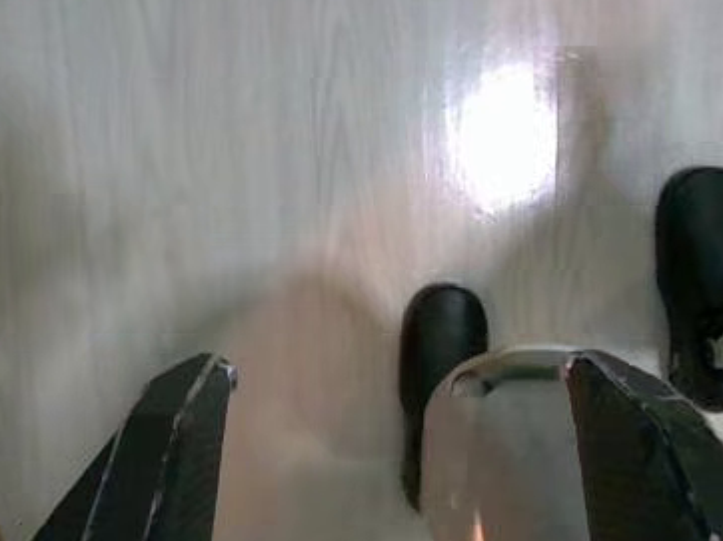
Question: Which lies at the greater depth: the spot at pixel x=670, y=434 or the spot at pixel x=120, y=164?
Answer: The spot at pixel x=120, y=164

Question: From the camera's point of view, which is nearer: the spot at pixel x=452, y=108 or the spot at pixel x=638, y=392?
Answer: The spot at pixel x=638, y=392

Question: Would the spot at pixel x=474, y=332 be farther from the viewpoint than the spot at pixel x=672, y=500? Reply YES or NO.
Answer: YES

Question: distance camera the spot at pixel x=160, y=30
Use centimetres.
Answer: 62 cm

